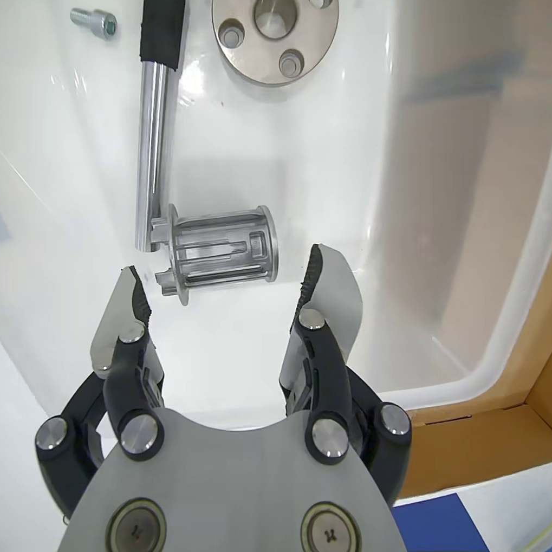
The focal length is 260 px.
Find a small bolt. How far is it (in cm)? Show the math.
Location: (93, 24)
Opposite edges: (70, 11), (116, 30)
Size in the image = √((116 − 70)² + (30 − 11)²) = 50 px
True size ≈ 2.3 cm
Distance from the camera = focal length × true size / size in the image = 260 × 2.3 / 50 = 12.0 cm
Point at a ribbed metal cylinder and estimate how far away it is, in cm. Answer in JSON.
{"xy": [220, 252], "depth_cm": 13.8}
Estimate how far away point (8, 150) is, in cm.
14.9
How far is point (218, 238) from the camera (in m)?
0.138
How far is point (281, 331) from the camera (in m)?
0.222
